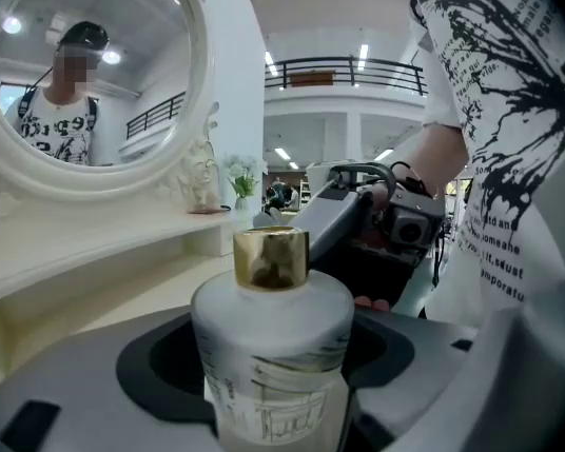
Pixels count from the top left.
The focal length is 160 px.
Between the surface at (178, 303) and the small bottle near (271, 368), the distance is eighteen centimetres.
When the small bottle near (271, 368) and the surface at (178, 303) are compared by distance to the camera, the closer is the small bottle near (271, 368).
As for the surface at (391, 137) and the surface at (277, 300), the farther away is the surface at (391, 137).
Looking through the camera, the surface at (201, 274) is about twenty-five centimetres away.
Taking depth into account, the surface at (152, 231) and the surface at (391, 137) are four hundred eighty centimetres apart.
distance from the surface at (201, 274) to the surface at (277, 300) is roughly twenty-three centimetres
The camera sees the surface at (152, 231) at a depth of seventeen centimetres.
